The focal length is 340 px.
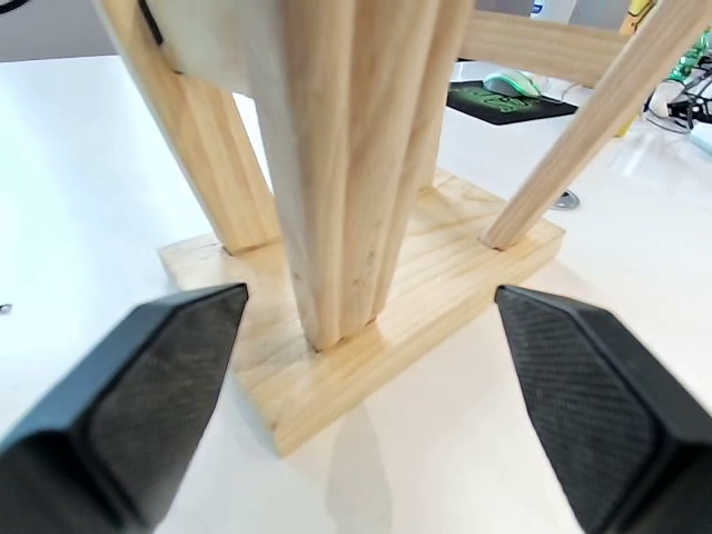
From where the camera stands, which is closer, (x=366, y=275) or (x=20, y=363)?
(x=366, y=275)

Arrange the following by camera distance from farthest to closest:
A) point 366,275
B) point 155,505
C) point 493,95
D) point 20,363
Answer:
point 493,95 > point 20,363 > point 366,275 > point 155,505

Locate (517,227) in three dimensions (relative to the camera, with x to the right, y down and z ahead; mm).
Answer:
(95, -34, 205)

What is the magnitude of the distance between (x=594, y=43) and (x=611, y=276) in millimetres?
164

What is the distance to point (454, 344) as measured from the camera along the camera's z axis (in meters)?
0.19

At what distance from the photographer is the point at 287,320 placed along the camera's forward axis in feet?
0.53

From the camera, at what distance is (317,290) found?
4.58 inches

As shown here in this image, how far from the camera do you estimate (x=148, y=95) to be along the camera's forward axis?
0.13 m

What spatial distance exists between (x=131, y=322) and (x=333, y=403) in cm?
9.4

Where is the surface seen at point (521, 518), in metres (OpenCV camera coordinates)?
(0.061, 0.090, 0.129)

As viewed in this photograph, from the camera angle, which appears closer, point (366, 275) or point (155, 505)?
point (155, 505)

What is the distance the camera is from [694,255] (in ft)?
0.93

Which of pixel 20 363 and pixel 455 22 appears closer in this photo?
pixel 455 22

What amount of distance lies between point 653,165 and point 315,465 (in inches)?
22.16

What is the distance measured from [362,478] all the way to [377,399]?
0.114ft

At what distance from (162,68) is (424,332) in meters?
0.15

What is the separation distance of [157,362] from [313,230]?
51 mm

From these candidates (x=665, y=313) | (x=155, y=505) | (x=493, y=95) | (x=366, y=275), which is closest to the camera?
(x=155, y=505)

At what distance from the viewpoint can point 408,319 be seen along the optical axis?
16.7 cm

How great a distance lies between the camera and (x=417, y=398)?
162mm

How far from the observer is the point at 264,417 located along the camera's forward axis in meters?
0.13

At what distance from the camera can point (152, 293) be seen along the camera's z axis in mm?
204

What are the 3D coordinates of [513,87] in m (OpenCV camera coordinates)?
(0.300, -0.386, 0.666)
